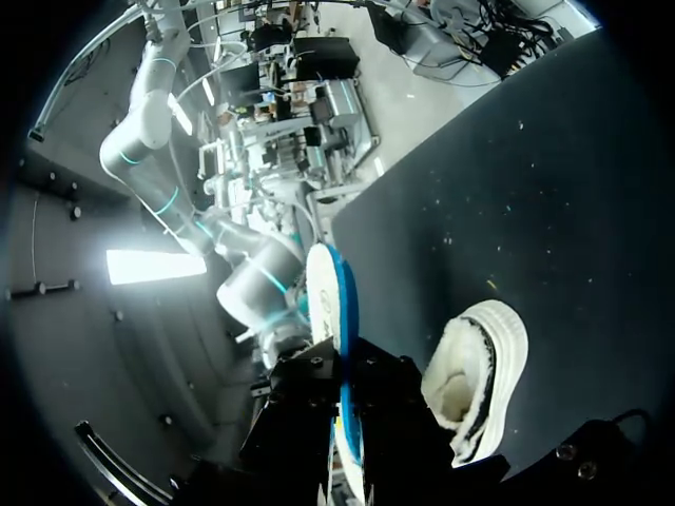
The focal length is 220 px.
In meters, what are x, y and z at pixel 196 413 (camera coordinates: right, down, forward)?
(-2.184, 2.314, 2.165)

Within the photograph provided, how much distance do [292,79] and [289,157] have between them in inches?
78.37

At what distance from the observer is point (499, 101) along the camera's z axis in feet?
0.332

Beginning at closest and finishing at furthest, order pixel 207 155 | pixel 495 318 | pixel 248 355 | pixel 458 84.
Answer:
pixel 495 318 → pixel 458 84 → pixel 207 155 → pixel 248 355

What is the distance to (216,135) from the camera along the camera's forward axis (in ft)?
13.308

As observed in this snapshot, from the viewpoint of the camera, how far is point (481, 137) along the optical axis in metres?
0.134

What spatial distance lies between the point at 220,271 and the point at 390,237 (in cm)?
460.0

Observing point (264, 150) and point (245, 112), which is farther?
point (264, 150)

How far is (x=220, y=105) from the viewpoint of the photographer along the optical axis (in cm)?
384.5

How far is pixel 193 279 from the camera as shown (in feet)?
11.035

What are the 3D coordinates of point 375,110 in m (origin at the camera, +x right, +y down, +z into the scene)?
(0.257, -1.167, 1.460)

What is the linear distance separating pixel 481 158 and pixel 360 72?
2.020 metres

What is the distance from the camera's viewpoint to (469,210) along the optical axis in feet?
0.575

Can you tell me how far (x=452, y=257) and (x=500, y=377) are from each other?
133mm

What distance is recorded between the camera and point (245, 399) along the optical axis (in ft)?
10.536

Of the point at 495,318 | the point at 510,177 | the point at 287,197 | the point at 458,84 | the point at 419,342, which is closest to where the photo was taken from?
the point at 510,177

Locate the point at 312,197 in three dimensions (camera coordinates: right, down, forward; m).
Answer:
(-0.185, -0.370, 1.311)

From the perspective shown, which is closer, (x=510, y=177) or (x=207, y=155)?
(x=510, y=177)

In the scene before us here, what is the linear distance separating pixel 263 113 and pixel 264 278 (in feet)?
8.098

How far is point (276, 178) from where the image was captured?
12.497 ft

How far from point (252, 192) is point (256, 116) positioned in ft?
2.959

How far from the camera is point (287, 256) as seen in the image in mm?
375
